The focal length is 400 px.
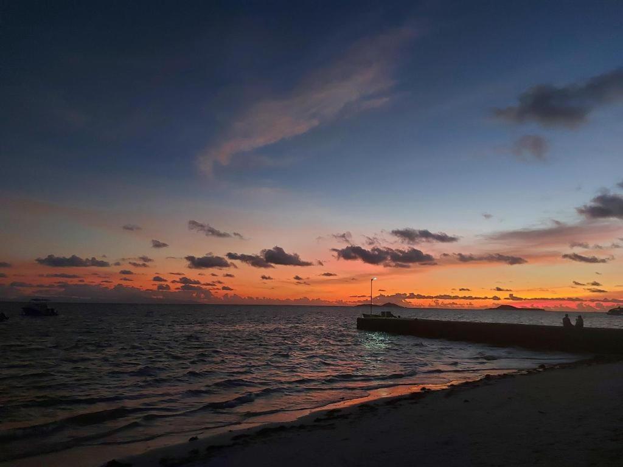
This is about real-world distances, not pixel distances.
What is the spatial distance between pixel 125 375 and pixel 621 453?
24403 mm

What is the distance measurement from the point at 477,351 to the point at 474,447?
119 feet

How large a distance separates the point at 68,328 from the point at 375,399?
71543 millimetres

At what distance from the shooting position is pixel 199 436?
12.4 metres

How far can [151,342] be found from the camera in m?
48.4

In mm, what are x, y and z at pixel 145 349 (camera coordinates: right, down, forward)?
(-16258, 11365, 39438)

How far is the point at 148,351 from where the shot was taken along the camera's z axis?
37.8 m

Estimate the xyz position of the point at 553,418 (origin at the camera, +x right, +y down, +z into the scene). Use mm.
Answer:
(6807, 5215, 11320)

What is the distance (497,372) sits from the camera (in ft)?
87.0

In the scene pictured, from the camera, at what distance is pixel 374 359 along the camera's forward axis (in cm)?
3419

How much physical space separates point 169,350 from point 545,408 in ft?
112

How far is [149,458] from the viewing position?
10312 millimetres

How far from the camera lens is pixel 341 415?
46.2 ft

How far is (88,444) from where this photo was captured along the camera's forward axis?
483 inches

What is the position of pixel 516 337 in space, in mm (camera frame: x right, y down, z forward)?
(24848, 12590, 48812)

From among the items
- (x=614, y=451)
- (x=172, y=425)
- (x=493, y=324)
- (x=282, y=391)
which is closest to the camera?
(x=614, y=451)

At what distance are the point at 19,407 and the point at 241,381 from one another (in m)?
10.3

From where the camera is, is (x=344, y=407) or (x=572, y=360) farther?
(x=572, y=360)

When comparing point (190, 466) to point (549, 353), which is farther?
point (549, 353)

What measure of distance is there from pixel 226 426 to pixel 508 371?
68.7ft

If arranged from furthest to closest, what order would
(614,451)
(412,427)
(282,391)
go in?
(282,391) > (412,427) > (614,451)

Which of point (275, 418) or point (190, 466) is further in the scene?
point (275, 418)

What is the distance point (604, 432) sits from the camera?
31.1 feet
